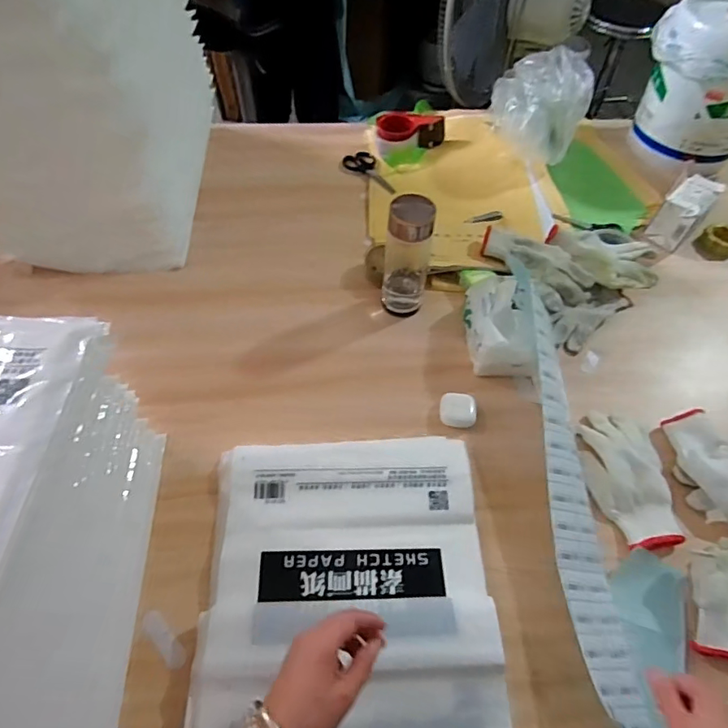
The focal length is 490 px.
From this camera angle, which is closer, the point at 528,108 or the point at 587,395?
the point at 587,395

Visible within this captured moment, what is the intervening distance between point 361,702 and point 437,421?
1.111 feet

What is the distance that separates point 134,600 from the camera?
0.530 meters

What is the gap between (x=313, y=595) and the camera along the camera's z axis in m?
0.535

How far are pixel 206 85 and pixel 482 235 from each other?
616 millimetres

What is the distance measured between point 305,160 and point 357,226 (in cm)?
22.9

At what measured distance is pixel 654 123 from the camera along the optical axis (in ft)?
3.267

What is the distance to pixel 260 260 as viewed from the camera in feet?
2.811

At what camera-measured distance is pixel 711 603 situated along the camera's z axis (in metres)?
0.518

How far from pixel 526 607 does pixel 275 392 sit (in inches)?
16.87

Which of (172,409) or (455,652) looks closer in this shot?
(455,652)

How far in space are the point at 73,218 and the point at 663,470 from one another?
0.944 m

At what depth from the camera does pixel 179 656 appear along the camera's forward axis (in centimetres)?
51.3

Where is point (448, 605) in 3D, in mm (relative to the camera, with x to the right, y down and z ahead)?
(86, 248, 503)

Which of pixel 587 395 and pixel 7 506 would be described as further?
pixel 587 395

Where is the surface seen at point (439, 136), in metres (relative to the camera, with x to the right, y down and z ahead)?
(0.155, -0.469, 1.012)

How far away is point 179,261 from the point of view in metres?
0.824

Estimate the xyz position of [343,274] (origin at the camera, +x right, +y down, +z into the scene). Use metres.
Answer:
(-0.035, -0.153, 0.834)

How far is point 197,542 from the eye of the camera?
583 millimetres

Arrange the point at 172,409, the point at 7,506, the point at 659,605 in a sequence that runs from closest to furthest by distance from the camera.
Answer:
the point at 7,506, the point at 659,605, the point at 172,409

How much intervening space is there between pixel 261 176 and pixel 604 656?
0.933 metres

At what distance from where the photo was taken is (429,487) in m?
0.599

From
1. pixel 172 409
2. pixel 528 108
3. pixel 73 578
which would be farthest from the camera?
pixel 528 108
